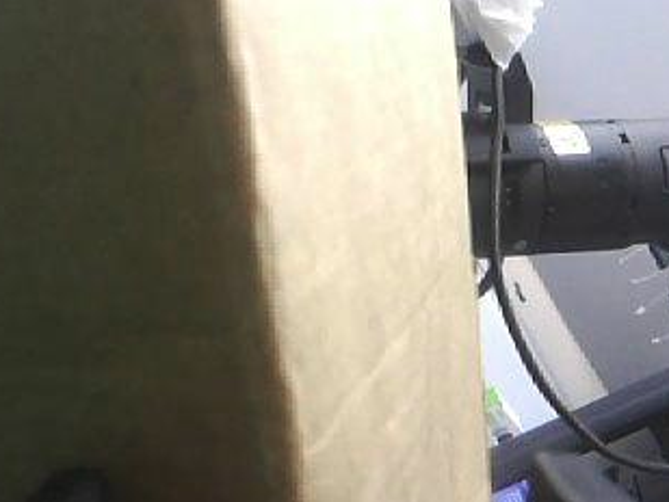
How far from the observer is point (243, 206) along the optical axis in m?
0.105

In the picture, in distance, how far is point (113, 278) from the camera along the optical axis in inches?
4.39

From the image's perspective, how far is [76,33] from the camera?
104 millimetres

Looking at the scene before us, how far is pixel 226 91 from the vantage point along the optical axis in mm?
102

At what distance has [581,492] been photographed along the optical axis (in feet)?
0.342

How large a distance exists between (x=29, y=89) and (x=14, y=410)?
0.037m

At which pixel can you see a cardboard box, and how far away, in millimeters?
(14,221), 114 millimeters

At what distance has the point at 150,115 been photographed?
0.343 ft

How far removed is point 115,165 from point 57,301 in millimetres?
18

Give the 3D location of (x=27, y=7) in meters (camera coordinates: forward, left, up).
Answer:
(0.105, 0.030, 0.024)

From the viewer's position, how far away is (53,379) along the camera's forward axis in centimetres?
11.8

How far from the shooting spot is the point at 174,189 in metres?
0.106

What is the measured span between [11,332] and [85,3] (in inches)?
1.51

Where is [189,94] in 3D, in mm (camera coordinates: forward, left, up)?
(102, 14, 15)
